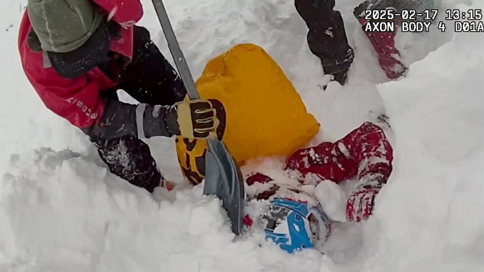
**Question:** Give me the range from the camera to the jacket sleeve near (100, 109). Answer in feet. No need to be exact. Reply in plain English.
**Answer:** 9 feet from the camera.

**Question:** Distance of the yellow and black glove near (197, 119) relative to the red and white glove near (362, 201)? Answer in feet. No need to be exact. Reply in plain English.
**Answer:** roughly 2 feet

**Question:** I'm trying to figure out if the red and white glove near (362, 201) or the yellow backpack near (249, 110) is closer to the camera. Which? Reply in plain English.
**Answer:** The red and white glove sits closer.

**Question:** Which is closer to where the photo was taken from, the yellow and black glove near (197, 119) or the black snow pants near (148, 91)? Reply in plain English.
**Answer:** The yellow and black glove is nearer.

